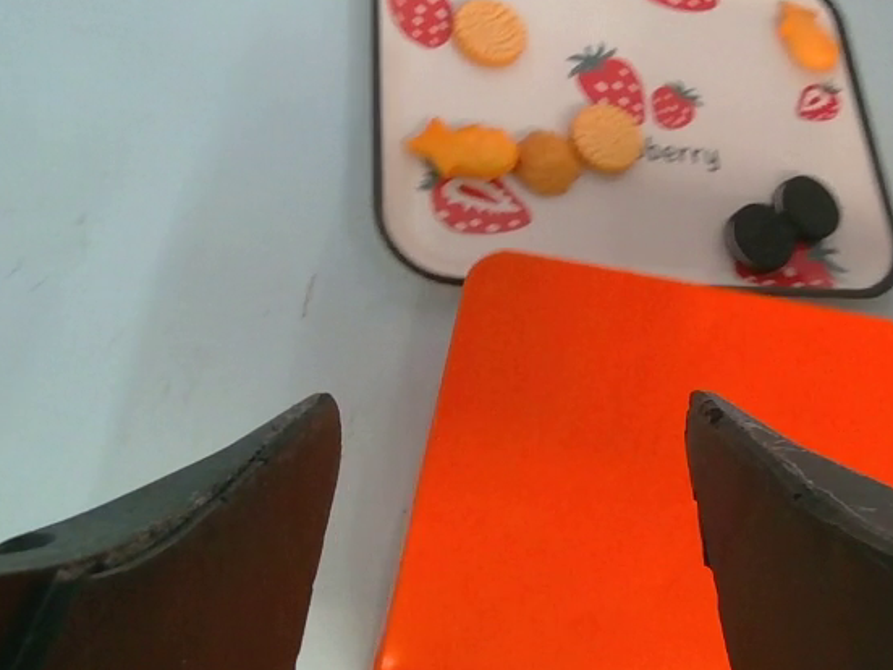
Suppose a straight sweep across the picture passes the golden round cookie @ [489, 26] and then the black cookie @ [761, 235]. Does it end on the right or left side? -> right
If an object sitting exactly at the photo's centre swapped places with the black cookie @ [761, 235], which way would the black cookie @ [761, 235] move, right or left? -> left
